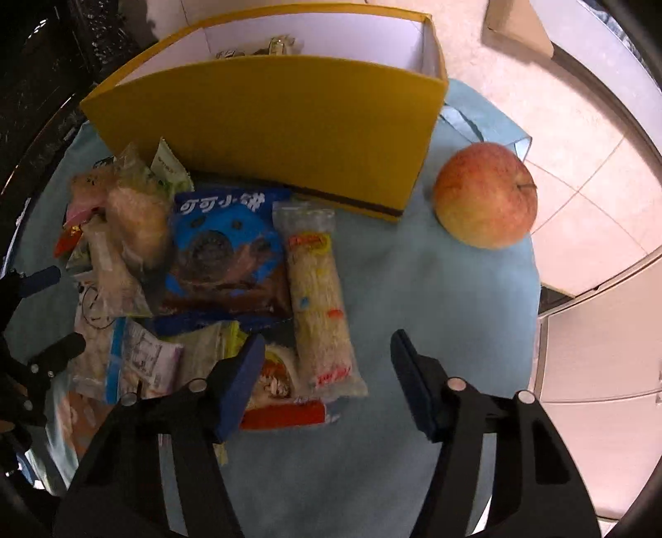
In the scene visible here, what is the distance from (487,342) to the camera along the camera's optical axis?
148 mm

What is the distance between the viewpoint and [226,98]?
0.114 meters

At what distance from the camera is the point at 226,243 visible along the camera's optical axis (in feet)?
0.465

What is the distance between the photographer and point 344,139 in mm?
127

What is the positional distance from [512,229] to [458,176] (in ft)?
0.163

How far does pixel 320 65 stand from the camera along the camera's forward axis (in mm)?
87

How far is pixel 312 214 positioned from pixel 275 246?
3.8 cm

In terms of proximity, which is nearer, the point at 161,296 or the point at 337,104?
the point at 337,104

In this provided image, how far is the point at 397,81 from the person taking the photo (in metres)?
0.084

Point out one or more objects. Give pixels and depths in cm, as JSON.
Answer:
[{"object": "noodle packet", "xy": [318, 306], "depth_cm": 13.9}]

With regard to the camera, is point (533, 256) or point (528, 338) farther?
point (533, 256)

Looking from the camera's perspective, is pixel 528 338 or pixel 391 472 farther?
pixel 528 338

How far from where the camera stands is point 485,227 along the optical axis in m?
0.140

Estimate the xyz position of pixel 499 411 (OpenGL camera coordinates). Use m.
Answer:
(0.054, -0.044, -0.057)

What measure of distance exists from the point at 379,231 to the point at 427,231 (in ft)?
0.124

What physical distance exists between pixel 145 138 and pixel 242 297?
0.578ft

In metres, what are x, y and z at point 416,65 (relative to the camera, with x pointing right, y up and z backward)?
(0.107, 0.249, -0.220)

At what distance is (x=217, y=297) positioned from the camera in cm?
13.2
